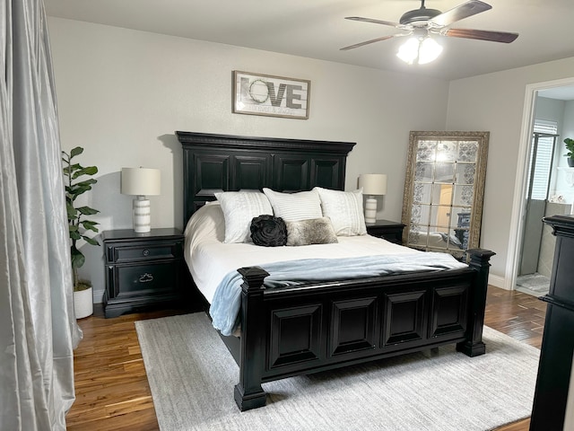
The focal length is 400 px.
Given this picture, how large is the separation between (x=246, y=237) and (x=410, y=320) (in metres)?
1.54

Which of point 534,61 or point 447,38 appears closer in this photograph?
point 447,38

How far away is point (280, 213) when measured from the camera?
375cm

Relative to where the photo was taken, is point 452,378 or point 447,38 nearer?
point 452,378

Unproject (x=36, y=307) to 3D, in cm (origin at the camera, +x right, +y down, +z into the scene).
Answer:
(-95, 35, 150)

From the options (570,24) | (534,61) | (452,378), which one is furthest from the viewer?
(534,61)

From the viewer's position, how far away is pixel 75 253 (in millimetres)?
3385

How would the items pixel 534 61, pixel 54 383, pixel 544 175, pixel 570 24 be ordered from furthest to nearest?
1. pixel 544 175
2. pixel 534 61
3. pixel 570 24
4. pixel 54 383

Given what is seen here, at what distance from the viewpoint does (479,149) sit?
4.91 m

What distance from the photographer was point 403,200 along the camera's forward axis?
17.6ft

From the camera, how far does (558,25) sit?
10.4ft

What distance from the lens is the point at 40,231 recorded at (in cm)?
150

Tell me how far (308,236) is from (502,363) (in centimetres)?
178

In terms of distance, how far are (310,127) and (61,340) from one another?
3.53m

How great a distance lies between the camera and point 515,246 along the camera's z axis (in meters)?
4.67

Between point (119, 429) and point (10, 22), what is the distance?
192 centimetres

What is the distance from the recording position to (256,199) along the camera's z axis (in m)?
3.75

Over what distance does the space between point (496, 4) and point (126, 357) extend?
3613mm

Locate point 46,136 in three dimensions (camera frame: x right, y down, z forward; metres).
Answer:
(-1.05, -0.35, 1.74)

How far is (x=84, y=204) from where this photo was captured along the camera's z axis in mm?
3758

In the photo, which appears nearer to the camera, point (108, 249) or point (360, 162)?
point (108, 249)

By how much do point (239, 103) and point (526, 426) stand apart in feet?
11.9

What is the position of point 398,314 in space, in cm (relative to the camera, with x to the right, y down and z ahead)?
(77, 68, 273)
